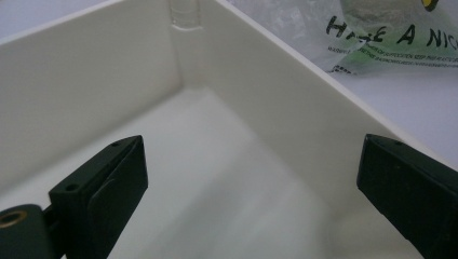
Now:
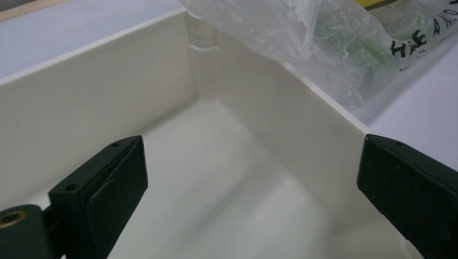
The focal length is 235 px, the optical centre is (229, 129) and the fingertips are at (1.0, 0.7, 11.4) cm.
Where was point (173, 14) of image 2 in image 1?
out of view
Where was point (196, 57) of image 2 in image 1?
[179, 39]
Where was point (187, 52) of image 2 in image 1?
[169, 32]
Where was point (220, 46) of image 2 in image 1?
[205, 26]
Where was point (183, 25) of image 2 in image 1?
[163, 1]
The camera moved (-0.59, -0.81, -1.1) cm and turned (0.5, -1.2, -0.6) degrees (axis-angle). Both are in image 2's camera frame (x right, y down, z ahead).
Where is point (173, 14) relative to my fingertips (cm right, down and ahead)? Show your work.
In image 1: out of view, so can't triangulate
Estimated depth ≈ 14.8 cm
Right of the camera = (x - centre x) · depth / focal length = (173 - 229) · 14.8 / 235 = -3.5 cm
Down from the camera = (y - centre y) · depth / focal length = (14 - 129) · 14.8 / 235 = -7.2 cm
Offset = (right, down, depth) - fingertips = (-3.5, -7.2, 14.8) - (1.0, 0.7, 11.4) = (-4.5, -7.9, 3.4) cm
Is that point where the fingertips would close? no
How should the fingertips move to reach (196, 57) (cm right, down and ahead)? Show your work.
In image 1: (179, 39)
Lens distortion: small
Corrected for the turn = (179, 39) rotated by (-0.5, 1.2, 0.6) degrees = (185, 41)
Disparity in y = 41 - 57 = -16 px
Pixels from centre = 41 - 129 = -88 px
Depth = (focal length · move down - pixels from centre · move ahead) / disparity = (235 · (-0.81) - (-88) · (-1.1)) / (-16) = (-190.35 - 96.8) / (-16) = -287.15 / (-16) = 17.9 cm
Right of the camera = (x - centre x) · depth / focal length = (196 - 229) · 17.9 / 235 = -2.5 cm
Down from the camera = (y - centre y) · depth / focal length = (57 - 129) · 17.9 / 235 = -5.5 cm
Offset = (right, down, depth) - fingertips = (-2.5, -5.5, 17.9) - (1.0, 0.7, 11.4) = (-3.5, -6.2, 6.5) cm
Is that point where the fingertips would close? no
